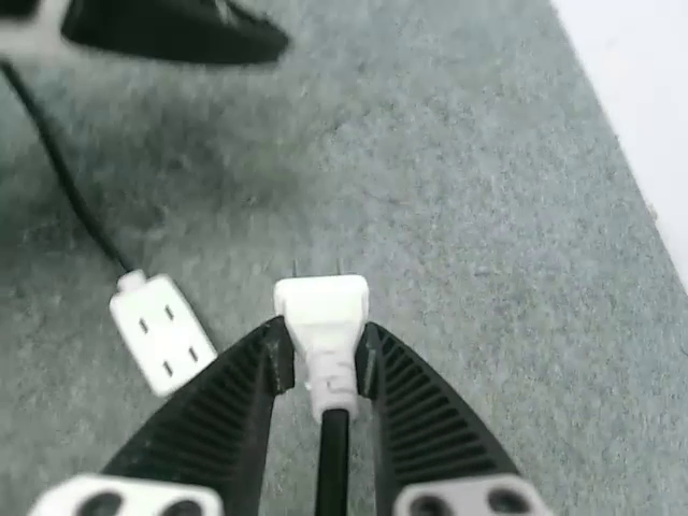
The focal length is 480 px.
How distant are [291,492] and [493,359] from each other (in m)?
0.141

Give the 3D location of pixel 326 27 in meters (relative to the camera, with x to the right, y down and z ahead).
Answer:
(-0.016, -0.140, 0.294)

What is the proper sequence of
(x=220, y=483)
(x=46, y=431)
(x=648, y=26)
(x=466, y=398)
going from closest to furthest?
(x=220, y=483) < (x=46, y=431) < (x=466, y=398) < (x=648, y=26)

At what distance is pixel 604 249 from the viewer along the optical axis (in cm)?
35.2

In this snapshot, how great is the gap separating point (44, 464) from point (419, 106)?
0.274 m

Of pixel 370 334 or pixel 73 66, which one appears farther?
pixel 73 66

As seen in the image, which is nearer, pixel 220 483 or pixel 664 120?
pixel 220 483

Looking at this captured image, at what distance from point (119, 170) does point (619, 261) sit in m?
0.334

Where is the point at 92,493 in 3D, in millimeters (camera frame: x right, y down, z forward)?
(-38, 34, 70)

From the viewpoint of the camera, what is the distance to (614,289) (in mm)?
349

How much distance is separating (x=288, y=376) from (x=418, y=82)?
0.249 metres

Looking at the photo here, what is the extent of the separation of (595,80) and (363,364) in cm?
36.8

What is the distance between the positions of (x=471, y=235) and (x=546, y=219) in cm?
6.6

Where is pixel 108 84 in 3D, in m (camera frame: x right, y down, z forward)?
(-0.121, -0.086, 0.239)

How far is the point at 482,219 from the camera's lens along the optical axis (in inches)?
12.37

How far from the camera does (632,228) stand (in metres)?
0.368

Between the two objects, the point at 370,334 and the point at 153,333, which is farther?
the point at 153,333

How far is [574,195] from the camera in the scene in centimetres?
35.1

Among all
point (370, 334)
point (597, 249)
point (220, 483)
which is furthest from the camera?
point (597, 249)

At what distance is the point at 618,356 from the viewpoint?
340 millimetres

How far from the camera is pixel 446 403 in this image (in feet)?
0.325

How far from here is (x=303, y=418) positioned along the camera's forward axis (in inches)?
9.74

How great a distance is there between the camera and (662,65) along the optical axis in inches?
15.90
